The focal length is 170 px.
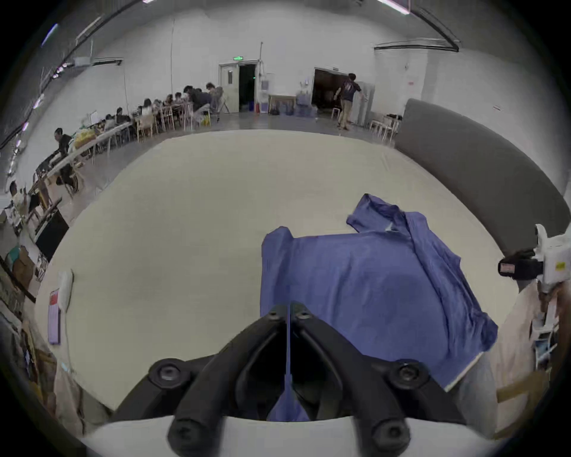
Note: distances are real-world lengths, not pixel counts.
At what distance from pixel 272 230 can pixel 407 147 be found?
54.77 inches

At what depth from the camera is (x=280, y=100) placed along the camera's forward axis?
487.0cm

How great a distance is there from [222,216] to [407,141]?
1.475 m

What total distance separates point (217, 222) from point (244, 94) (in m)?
7.055

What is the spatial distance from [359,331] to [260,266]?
0.200 meters

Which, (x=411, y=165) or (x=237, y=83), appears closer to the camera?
(x=411, y=165)

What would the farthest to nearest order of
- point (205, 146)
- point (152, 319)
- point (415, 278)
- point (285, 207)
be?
point (205, 146), point (285, 207), point (415, 278), point (152, 319)

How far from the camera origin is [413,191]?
0.600 metres

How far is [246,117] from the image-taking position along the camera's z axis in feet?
14.923

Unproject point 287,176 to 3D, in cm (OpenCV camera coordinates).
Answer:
(0.6, -17.9, 55.8)

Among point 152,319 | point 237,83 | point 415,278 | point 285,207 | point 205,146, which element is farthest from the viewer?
point 237,83

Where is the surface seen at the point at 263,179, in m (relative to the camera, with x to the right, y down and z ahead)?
(-0.071, -0.162, 0.534)

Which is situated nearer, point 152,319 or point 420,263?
point 152,319

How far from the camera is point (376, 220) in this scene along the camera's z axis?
1.381ft

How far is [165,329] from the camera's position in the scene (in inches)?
7.71

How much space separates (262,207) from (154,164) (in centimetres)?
68.5

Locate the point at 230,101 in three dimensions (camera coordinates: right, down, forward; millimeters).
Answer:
(-2084, -4805, 5002)

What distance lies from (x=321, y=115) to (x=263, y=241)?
7.345 metres

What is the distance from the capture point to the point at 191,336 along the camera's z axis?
0.199 metres

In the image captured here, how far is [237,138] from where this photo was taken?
89.4cm

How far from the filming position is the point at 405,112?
3.100ft

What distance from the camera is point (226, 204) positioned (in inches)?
16.86

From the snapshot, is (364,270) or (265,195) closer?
(364,270)
